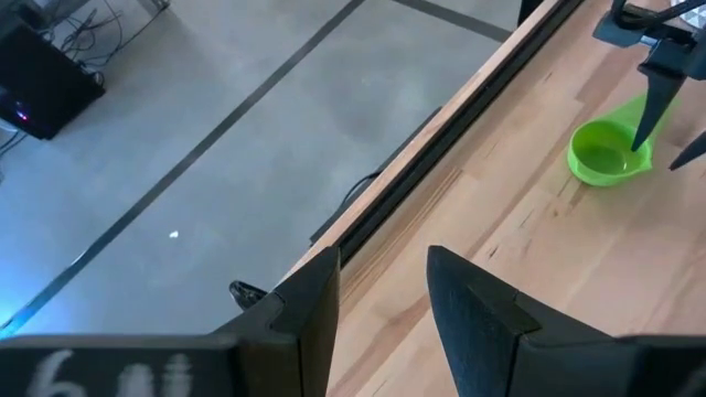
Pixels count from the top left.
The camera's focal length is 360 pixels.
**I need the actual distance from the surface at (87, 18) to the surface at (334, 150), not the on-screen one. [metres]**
They're about 2.6 metres apart.

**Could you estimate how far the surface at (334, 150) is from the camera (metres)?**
Looks like 1.6 metres.

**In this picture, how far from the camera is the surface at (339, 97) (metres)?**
About 1.7 metres from the camera.

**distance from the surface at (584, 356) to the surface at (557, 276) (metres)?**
The distance is about 0.3 metres.

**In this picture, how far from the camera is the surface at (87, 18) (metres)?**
Around 2.8 metres.

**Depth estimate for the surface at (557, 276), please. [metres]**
Close to 0.3 metres.

